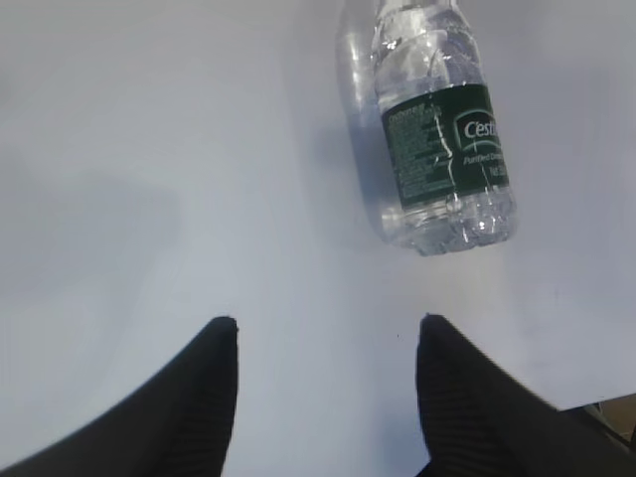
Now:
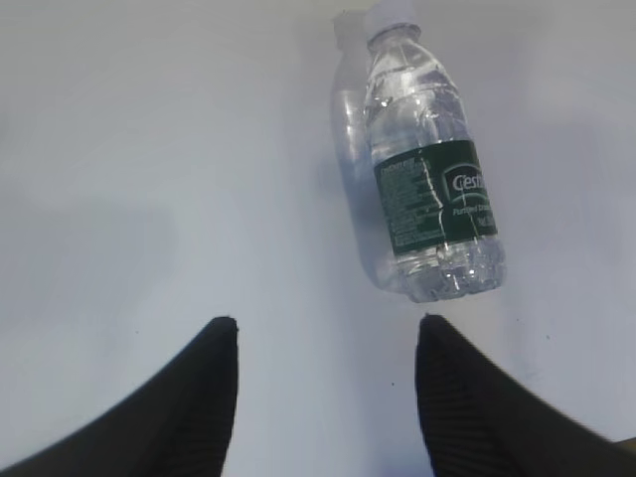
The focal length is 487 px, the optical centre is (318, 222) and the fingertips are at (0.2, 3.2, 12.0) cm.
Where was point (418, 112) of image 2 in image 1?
[428, 54]
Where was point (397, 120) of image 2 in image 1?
[407, 64]
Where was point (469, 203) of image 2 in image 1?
[481, 151]
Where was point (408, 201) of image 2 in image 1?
[417, 149]
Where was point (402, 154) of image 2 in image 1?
[412, 100]
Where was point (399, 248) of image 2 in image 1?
[407, 200]
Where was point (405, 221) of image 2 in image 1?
[414, 171]
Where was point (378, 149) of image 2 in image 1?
[385, 97]
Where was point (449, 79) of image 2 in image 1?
[463, 19]
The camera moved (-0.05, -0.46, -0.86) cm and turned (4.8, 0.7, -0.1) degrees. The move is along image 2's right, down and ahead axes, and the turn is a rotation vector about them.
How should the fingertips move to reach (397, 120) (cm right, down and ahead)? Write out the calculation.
Match in image 1: (407, 64)
Lens distortion: small
With the camera's turn undone = (407, 64) rotated by (-4.8, -0.7, 0.1) degrees = (399, 108)
Disparity in y = 108 - 120 = -12 px
Pixels from centre = 108 - 222 = -114 px
Depth = (focal length · move down - pixels from centre · move ahead) / disparity = (487 · (-0.46) - (-114) · (-0.86)) / (-12) = (-224.02 - 98.04) / (-12) = -322.06 / (-12) = 26.8 cm
Right of the camera = (x - centre x) · depth / focal length = (397 - 318) · 26.8 / 487 = 4.3 cm
Down from the camera = (y - centre y) · depth / focal length = (120 - 222) · 26.8 / 487 = -5.6 cm
From the fingertips = (right, down, depth) - fingertips = (4.3, -5.6, 26.8) - (0.2, 3.2, 12.0) = (4.1, -8.8, 14.8) cm
Would the fingertips close on that exact spot? no
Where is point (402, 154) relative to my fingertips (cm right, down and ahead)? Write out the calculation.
Match in image 1: (412, 100)
Lens distortion: small
With the camera's turn undone = (412, 100) rotated by (-4.8, -0.7, 0.1) degrees = (404, 143)
Disparity in y = 143 - 154 = -11 px
Pixels from centre = 143 - 222 = -79 px
Depth = (focal length · move down - pixels from centre · move ahead) / disparity = (487 · (-0.46) - (-79) · (-0.86)) / (-11) = (-224.02 - 67.94) / (-11) = -291.96 / (-11) = 26.5 cm
Right of the camera = (x - centre x) · depth / focal length = (402 - 318) · 26.5 / 487 = 4.6 cm
Down from the camera = (y - centre y) · depth / focal length = (154 - 222) · 26.5 / 487 = -3.7 cm
From the fingertips = (right, down, depth) - fingertips = (4.6, -3.7, 26.5) - (0.2, 3.2, 12.0) = (4.4, -6.9, 14.5) cm
Would the fingertips close on that exact spot? no
